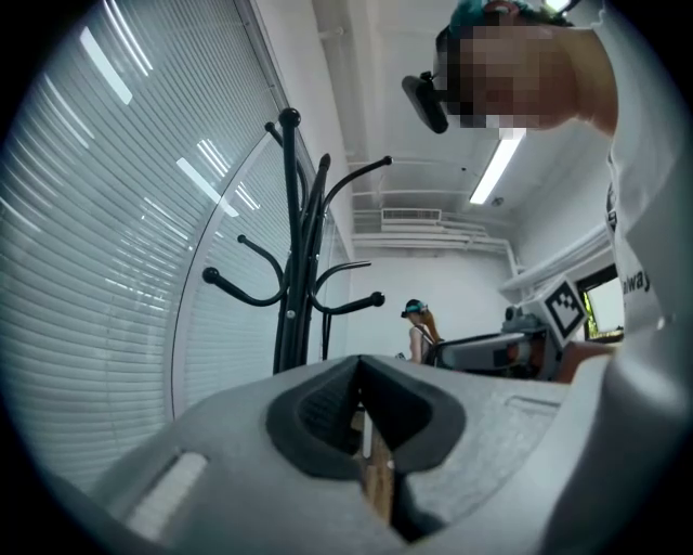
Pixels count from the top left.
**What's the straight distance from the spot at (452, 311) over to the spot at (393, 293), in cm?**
About 103.6 centimeters.

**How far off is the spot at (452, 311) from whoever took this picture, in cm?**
About 241.0 centimeters.

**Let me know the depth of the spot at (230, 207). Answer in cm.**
About 47.8 centimeters.

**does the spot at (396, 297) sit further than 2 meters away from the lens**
Yes.

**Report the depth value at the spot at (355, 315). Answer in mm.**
About 2498 millimeters.

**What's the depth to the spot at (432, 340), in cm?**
About 128.8 centimeters.

